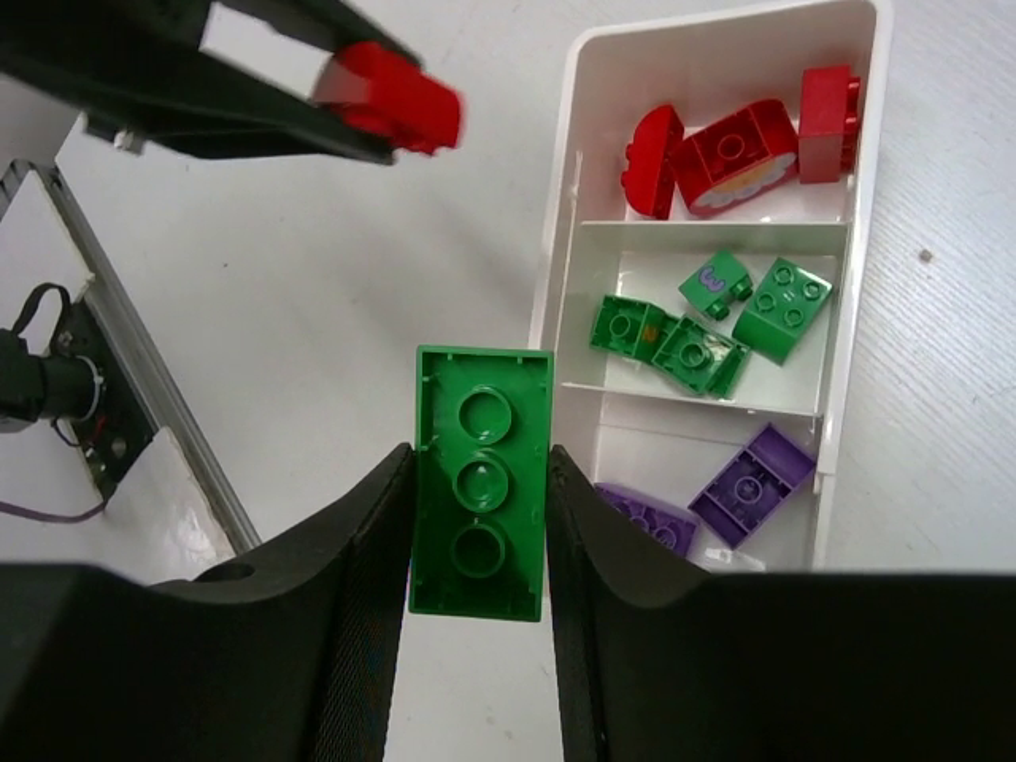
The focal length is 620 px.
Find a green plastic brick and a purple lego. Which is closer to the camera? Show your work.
Green plastic brick: at (481, 397), depth ≈ 14.5 cm
Purple lego: at (770, 467), depth ≈ 30.5 cm
Depths: 14.5 < 30.5
Closer: green plastic brick
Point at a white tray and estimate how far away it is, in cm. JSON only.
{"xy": [629, 427], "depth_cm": 38.0}
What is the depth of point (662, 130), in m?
0.345
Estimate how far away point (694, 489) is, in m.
0.361
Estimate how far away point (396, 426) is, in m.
0.464
